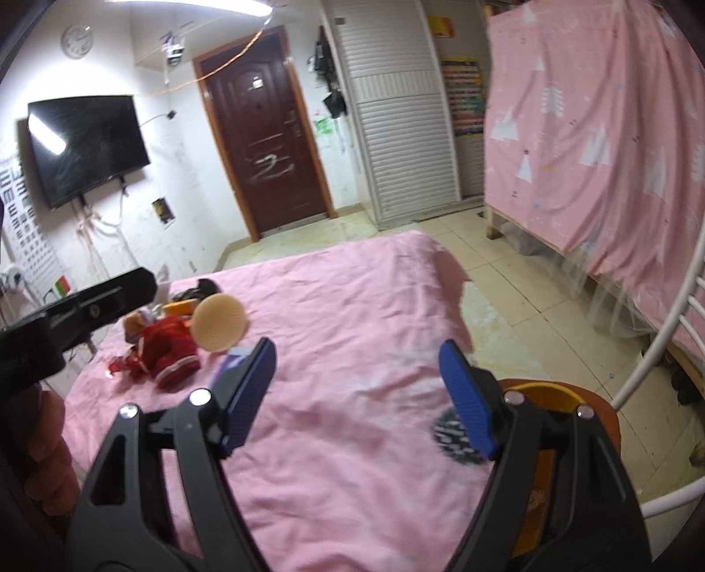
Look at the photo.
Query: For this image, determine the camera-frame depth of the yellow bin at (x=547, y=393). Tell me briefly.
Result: Looks like 0.25 meters.
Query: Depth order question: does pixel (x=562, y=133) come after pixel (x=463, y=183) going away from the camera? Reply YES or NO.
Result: NO
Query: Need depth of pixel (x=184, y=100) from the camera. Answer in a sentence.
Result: The camera is 1.74 meters from pixel (x=184, y=100).
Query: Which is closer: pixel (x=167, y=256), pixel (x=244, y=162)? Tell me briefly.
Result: pixel (x=167, y=256)
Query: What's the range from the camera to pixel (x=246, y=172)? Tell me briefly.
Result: Maybe 2.30 meters.
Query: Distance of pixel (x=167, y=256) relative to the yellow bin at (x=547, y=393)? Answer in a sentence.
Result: I'd say 1.98 meters.
